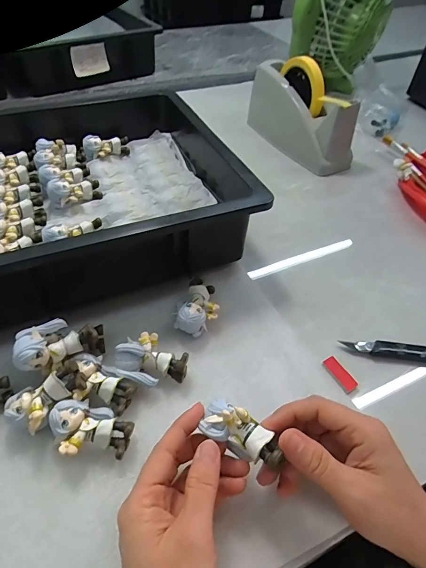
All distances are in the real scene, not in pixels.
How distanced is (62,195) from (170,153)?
18.0 centimetres

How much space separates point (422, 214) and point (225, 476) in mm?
440

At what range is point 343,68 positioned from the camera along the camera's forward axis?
0.701 meters

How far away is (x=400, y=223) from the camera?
48.6 centimetres

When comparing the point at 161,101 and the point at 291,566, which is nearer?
the point at 291,566

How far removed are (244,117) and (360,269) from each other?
41.1cm

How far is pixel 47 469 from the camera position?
0.857 feet

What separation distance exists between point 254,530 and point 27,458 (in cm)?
17.4

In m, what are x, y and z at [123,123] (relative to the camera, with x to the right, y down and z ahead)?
(-0.136, -0.246, 0.537)

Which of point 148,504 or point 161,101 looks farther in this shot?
point 161,101

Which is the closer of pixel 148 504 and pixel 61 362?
pixel 148 504

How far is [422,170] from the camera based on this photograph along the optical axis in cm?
53.2

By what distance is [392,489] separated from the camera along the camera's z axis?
212 mm

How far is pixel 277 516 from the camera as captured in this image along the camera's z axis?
246mm

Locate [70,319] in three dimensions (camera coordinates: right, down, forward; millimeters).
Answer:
(-141, 36, 347)

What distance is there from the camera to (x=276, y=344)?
0.342 meters

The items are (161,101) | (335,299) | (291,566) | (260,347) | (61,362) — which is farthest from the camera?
(161,101)

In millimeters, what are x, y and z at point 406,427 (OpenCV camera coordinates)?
(168, 124, 304)

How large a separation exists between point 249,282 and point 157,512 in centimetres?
23.9

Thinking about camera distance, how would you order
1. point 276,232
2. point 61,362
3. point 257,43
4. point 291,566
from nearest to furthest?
point 291,566 → point 61,362 → point 276,232 → point 257,43

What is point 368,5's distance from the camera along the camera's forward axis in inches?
24.43

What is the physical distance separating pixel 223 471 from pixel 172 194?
31.8 cm

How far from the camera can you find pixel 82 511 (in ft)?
0.803
